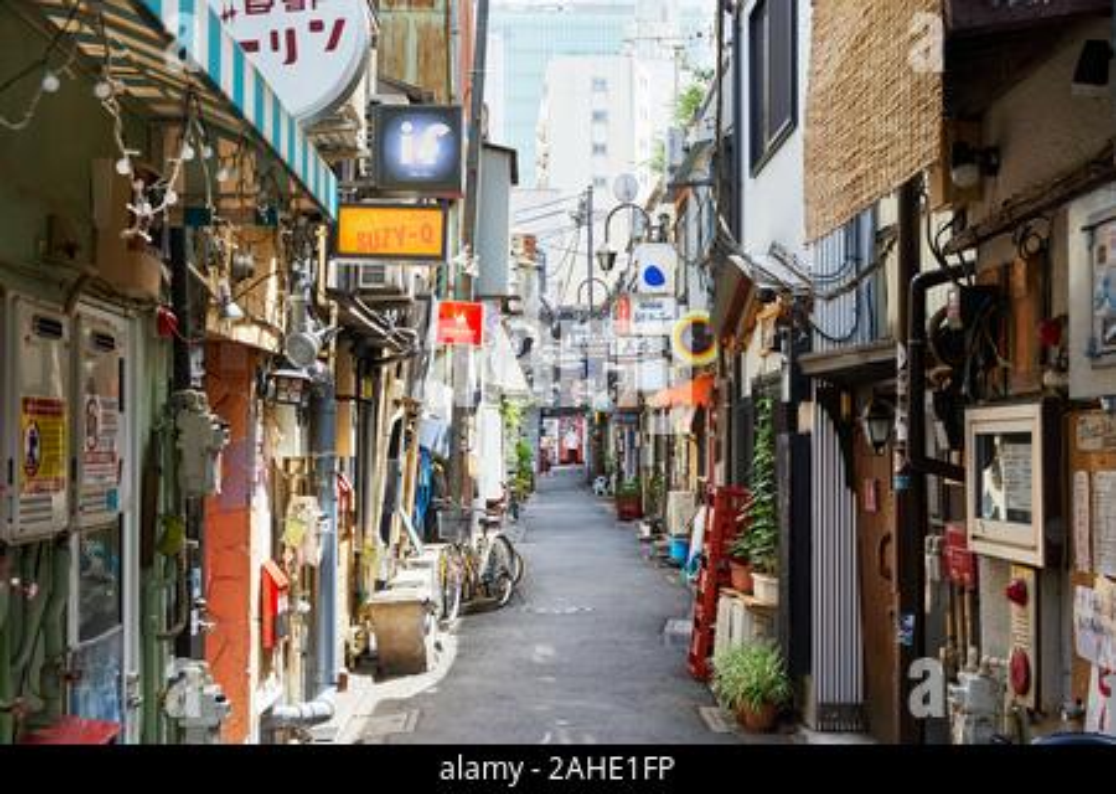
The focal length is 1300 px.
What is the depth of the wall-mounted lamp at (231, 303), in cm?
829.7
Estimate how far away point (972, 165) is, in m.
7.098
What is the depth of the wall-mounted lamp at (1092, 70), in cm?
554.3
